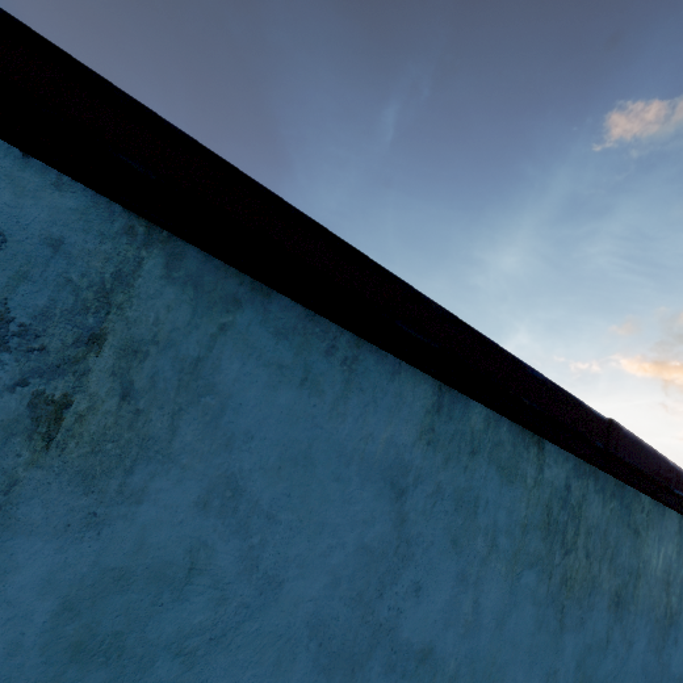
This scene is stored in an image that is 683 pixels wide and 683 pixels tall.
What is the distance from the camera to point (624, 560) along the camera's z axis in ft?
8.14

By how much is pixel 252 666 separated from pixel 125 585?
0.51m

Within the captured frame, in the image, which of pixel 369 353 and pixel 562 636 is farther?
pixel 562 636

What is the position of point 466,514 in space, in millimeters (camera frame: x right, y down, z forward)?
(563, 775, 1839)

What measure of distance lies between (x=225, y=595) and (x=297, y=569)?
245 mm

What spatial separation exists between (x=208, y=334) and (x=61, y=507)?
1.95 feet

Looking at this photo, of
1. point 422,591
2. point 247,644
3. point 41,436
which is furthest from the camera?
point 422,591

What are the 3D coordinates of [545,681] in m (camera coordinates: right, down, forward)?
(1.03, 1.72, 2.04)

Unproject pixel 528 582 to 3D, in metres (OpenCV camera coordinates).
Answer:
(0.93, 1.20, 2.02)

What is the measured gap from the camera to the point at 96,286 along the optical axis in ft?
3.90

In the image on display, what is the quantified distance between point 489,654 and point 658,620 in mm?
1681

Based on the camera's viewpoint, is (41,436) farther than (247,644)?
No

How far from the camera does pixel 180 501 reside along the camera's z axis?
4.12ft

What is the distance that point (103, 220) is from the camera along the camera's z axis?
3.96 ft

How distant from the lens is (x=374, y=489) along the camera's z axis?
5.26 ft

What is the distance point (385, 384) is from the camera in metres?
1.66

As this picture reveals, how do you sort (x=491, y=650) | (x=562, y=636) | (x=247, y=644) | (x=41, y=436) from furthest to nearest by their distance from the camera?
(x=562, y=636) → (x=491, y=650) → (x=247, y=644) → (x=41, y=436)

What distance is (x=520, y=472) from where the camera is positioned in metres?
2.04

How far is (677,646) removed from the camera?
9.05 ft

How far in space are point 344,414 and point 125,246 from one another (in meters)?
0.89

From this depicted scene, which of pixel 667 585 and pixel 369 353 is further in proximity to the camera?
pixel 667 585

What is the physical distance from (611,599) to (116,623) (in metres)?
2.64

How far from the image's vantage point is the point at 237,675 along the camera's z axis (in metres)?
1.30
